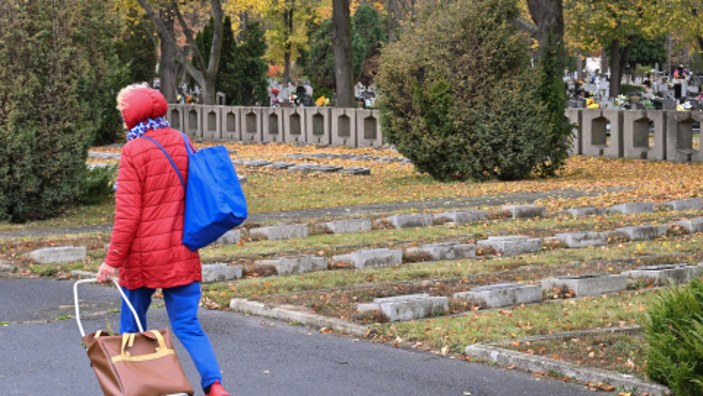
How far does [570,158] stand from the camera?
26541 millimetres

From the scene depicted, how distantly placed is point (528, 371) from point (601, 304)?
2.03 m

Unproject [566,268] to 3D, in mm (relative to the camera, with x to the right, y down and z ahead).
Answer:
(2142, 699, 10429)

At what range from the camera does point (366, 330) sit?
7.99 meters

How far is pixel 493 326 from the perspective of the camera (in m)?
7.97

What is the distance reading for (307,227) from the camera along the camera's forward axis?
13.8 meters

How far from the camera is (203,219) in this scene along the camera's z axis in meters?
5.58

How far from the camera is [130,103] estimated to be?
5.78m

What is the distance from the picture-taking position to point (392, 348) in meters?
7.61

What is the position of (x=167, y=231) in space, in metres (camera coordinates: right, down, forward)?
(-1.00, 0.18, 5.63)

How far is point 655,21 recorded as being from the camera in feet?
138

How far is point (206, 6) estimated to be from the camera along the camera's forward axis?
51.3 m

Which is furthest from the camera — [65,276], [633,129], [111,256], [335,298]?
[633,129]

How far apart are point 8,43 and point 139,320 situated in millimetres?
10235

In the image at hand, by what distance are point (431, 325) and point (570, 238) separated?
181 inches

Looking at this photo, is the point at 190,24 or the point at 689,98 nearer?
the point at 689,98

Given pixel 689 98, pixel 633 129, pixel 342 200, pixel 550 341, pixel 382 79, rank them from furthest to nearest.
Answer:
1. pixel 689 98
2. pixel 633 129
3. pixel 382 79
4. pixel 342 200
5. pixel 550 341

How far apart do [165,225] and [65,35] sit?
1077 cm

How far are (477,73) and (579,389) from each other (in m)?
14.0

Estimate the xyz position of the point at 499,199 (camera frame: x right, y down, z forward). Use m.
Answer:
(2.41, 0.02, 17.02)

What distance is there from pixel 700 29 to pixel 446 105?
27699 millimetres

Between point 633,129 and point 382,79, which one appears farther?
point 633,129

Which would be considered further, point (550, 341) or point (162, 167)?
point (550, 341)
